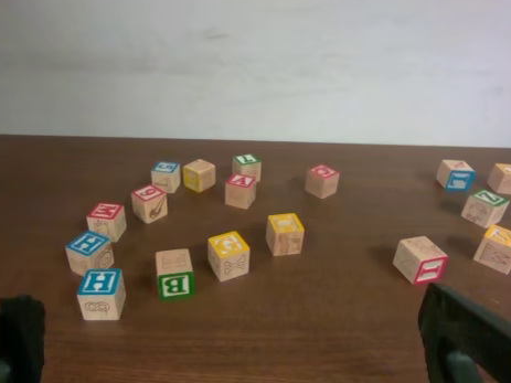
### Give the lateral move that would center the gripper on the wooden block at [501, 245]. In inches, please. Return JSON. Count right as positive.
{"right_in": 11}

### Along the direction of approach, how far does the wood block at [229, 249] lie ahead of the tips? In inches, please. Return JSON.
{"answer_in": 8}

### How much more must the gripper move forward for its fingers to be level with the wooden block at [501, 245]? In inches, please. Return JSON.
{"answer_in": 8}

